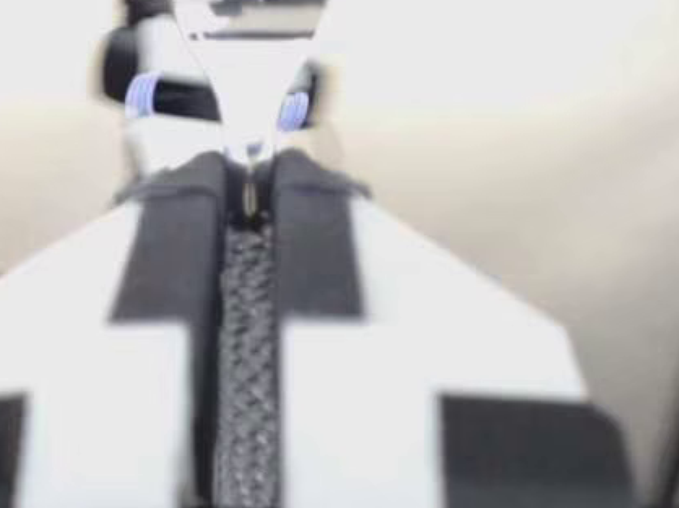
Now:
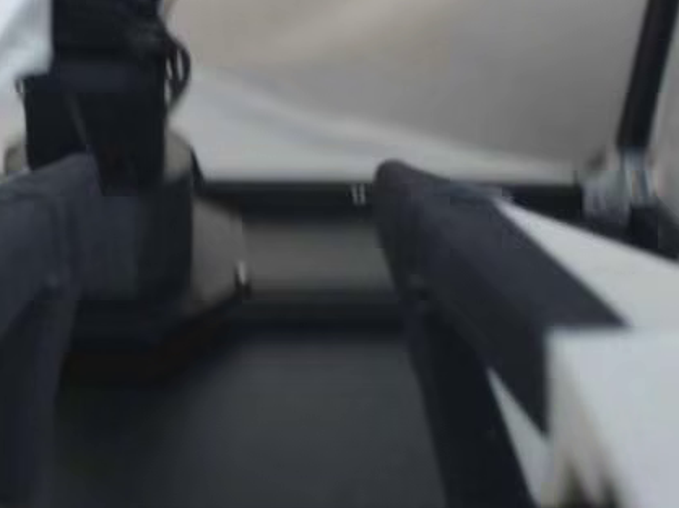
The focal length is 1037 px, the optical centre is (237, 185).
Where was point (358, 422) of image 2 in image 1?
out of view
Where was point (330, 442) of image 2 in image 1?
out of view
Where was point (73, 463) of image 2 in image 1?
out of view
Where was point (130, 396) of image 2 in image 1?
out of view
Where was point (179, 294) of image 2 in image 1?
out of view
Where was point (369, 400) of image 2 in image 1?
out of view
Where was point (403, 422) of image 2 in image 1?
out of view
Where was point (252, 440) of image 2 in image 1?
out of view
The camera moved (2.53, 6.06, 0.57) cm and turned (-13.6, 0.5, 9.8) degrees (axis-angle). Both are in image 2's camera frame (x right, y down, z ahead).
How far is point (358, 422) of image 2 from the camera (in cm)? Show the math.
Match in image 1: out of view, so can't triangulate
Depth by eye ≈ 57.9 cm
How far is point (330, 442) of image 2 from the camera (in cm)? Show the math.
Match in image 1: out of view, so can't triangulate
Depth by eye ≈ 56.2 cm
